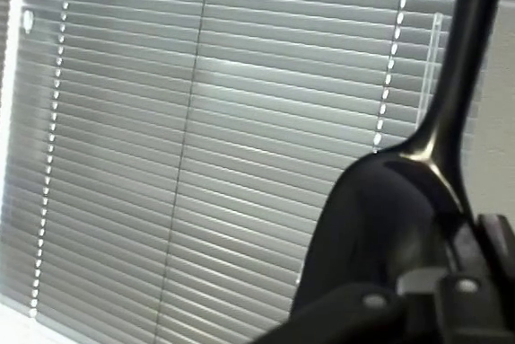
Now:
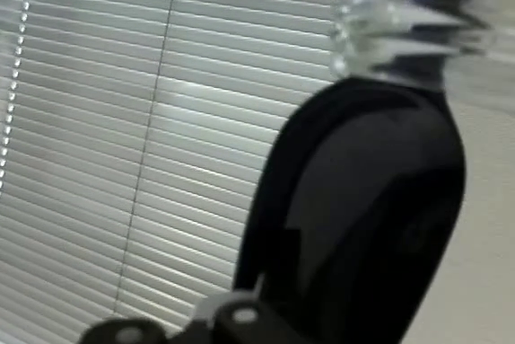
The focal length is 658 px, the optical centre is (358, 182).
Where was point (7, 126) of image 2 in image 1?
[53, 112]
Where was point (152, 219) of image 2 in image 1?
[196, 198]
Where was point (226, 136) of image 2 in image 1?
[266, 113]
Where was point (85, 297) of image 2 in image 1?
[135, 276]
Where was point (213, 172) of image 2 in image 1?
[253, 148]
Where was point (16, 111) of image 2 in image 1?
[61, 98]
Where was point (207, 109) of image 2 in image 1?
[245, 86]
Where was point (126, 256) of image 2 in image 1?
[171, 234]
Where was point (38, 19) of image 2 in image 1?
[78, 6]
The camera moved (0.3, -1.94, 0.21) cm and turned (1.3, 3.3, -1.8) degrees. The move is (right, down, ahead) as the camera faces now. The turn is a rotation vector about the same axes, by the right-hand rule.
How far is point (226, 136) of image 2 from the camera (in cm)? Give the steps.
In image 1: (266, 113)
Lens distortion: small
Corrected for the turn = (266, 113) rotated by (-1.3, -3.3, 1.8) degrees = (229, 124)
Parallax in y = 124 - 136 = -12 px
Pixels from centre = 124 - 182 = -58 px
Depth = (focal length · move down - pixels from centre · move ahead) / parallax = (658 · (-1.94) - (-58) · 0.21) / (-12) = (-1276.52 - (-12.18)) / (-12) = -1264.34 / (-12) = 105.4 cm
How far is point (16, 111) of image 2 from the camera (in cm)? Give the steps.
In image 1: (61, 98)
Lens distortion: small
Corrected for the turn = (61, 98) rotated by (-1.3, -3.3, 1.8) degrees = (18, 101)
Parallax in y = 101 - 111 = -10 px
Pixels from centre = 101 - 182 = -81 px
Depth = (focal length · move down - pixels from centre · move ahead) / parallax = (658 · (-1.94) - (-81) · 0.21) / (-10) = (-1276.52 - (-17.01)) / (-10) = -1259.51 / (-10) = 126.0 cm
